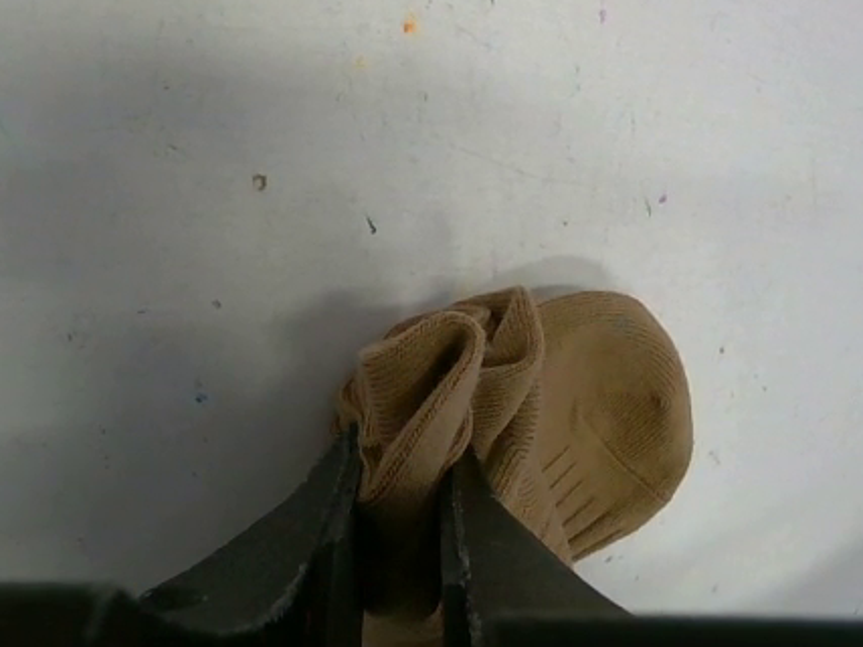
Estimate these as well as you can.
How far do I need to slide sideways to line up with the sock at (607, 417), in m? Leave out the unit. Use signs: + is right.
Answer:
0.048
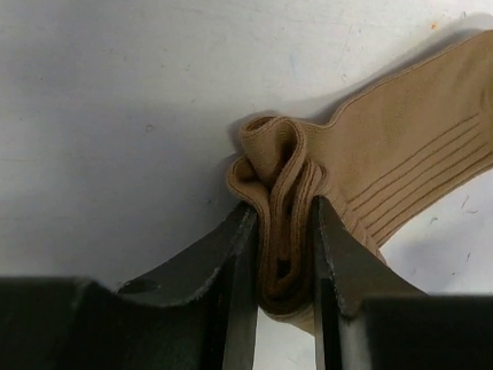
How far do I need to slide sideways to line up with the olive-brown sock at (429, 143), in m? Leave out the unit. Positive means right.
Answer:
0.060
